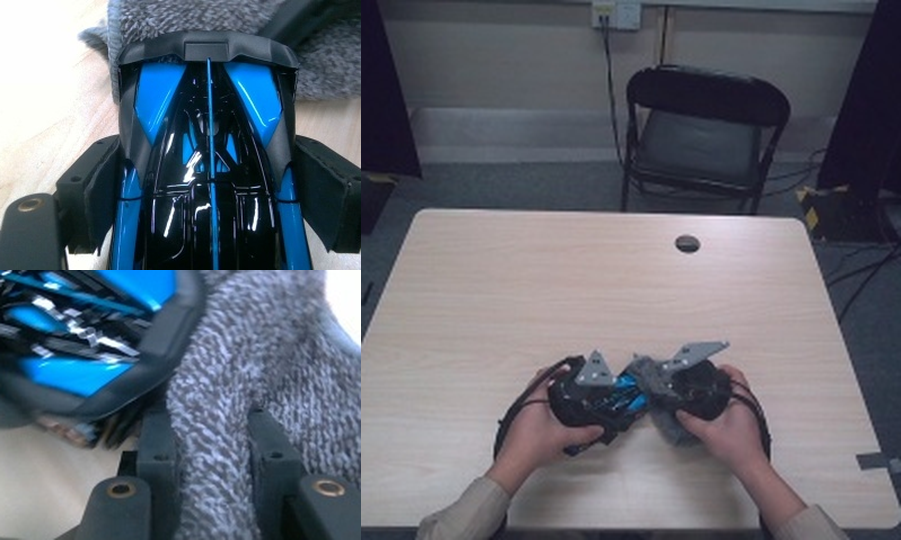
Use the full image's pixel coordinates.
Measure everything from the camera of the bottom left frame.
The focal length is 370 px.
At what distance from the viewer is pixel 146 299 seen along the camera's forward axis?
0.109 metres

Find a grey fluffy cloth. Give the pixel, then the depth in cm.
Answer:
(311,378), 9.3 cm

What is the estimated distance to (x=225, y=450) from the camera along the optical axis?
7.7cm

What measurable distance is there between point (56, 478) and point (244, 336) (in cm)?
8.1

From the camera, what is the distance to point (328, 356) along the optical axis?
0.300 feet

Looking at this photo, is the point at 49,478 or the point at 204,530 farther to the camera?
the point at 49,478

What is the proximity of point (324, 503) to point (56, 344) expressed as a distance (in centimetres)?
8.2

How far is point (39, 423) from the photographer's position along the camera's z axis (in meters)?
0.132

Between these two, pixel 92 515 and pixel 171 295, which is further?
pixel 171 295

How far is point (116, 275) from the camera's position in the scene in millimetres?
114

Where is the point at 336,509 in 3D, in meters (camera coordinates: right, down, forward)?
(0.026, 0.018, 0.062)

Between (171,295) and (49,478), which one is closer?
(171,295)

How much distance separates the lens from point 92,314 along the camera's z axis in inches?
4.30

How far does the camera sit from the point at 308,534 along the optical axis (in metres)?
0.062

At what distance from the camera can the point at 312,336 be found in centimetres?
9.4

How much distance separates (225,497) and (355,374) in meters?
0.044

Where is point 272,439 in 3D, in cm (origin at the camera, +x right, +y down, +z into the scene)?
(1.9, 0.7, 7.8)
